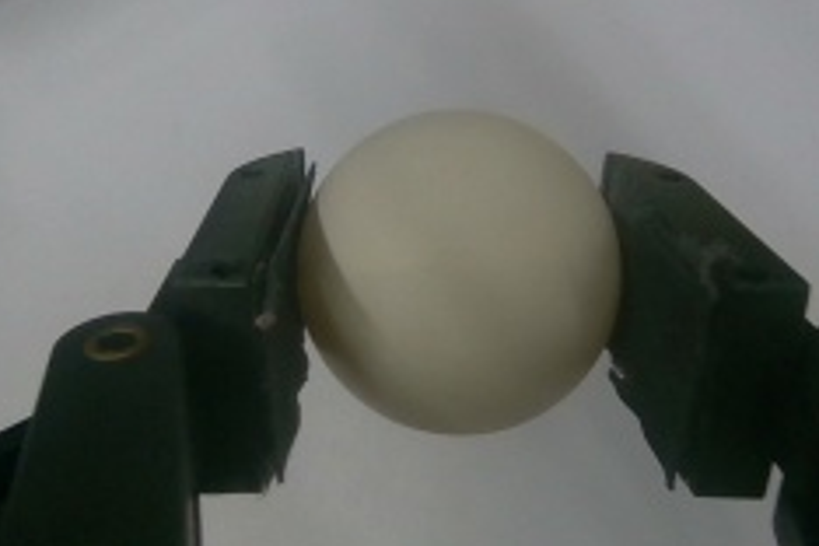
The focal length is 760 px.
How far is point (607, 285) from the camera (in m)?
0.09
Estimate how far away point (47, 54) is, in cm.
30.9
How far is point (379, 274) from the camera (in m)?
0.09
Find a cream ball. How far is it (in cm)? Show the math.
Location: (460, 271)
Opposite edges: (299, 273), (621, 273)
Span in the image = 621 - 299 = 322 px
Real span ~ 3.8 cm
Depth = focal length * real span / span in the image = 760 * 3.8 / 322 = 9.0 cm
